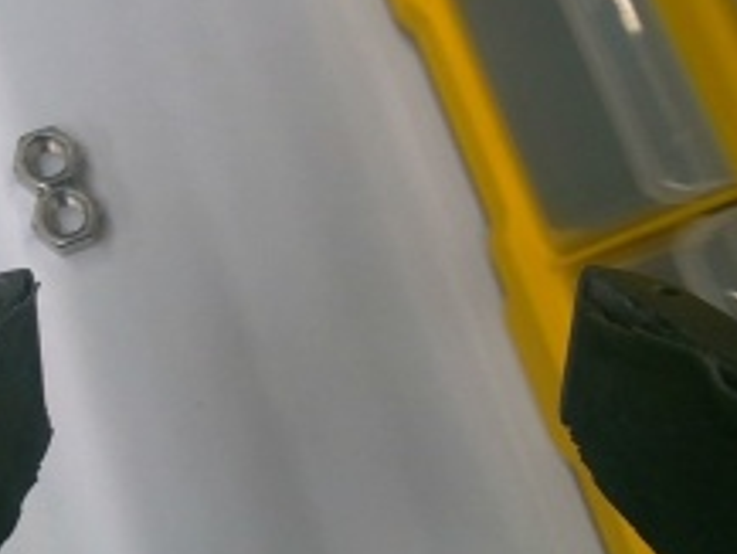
**Pixel (395, 205) or the nuts at (59, 192), which one's closer?**
The nuts at (59, 192)

**I'd like to know the distance between pixel (140, 188) and the nuts at (59, 192).**
28 mm

**Find the distance between pixel (473, 514) and the camera.**
262 mm

**quick check: pixel (337, 300) or pixel (575, 395) closer to cam?**
Pixel (575, 395)

